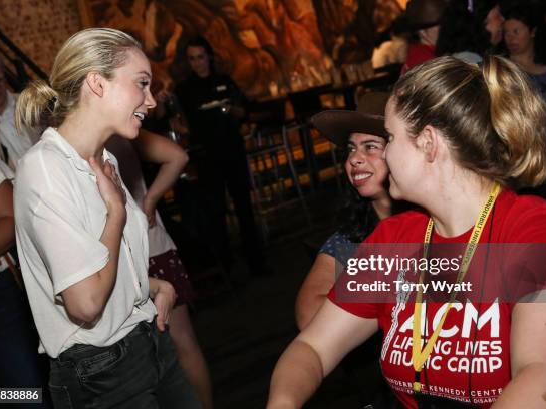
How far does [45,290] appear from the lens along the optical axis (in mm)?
1774

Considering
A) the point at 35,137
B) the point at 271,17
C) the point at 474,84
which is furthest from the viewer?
the point at 271,17

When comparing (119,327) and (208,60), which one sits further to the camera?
(208,60)

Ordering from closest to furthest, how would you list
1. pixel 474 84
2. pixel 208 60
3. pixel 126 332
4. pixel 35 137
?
pixel 474 84, pixel 126 332, pixel 35 137, pixel 208 60

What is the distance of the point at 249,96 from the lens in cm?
1063

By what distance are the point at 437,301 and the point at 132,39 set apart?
1.00m

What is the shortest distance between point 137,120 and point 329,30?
1016 cm

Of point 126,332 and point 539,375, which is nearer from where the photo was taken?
point 539,375

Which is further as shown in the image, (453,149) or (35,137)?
(35,137)

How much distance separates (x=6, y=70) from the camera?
22.4ft

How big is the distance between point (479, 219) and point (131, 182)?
173cm

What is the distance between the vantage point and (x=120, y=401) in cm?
181

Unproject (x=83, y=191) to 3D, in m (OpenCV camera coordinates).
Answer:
(-0.45, -0.03, 1.76)

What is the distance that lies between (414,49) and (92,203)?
2.54 metres

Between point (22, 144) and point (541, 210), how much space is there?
2.80 m

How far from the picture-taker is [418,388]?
5.06 ft

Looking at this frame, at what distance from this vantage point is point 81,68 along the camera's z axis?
5.88ft

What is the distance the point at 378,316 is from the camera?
5.70 feet

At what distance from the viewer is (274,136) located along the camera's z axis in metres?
10.2

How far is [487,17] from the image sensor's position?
4.30m

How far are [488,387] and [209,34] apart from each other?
30.5 ft

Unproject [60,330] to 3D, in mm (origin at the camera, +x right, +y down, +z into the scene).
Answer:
(-508, 302, 1775)

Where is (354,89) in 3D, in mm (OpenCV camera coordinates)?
(945, -1327, 8530)
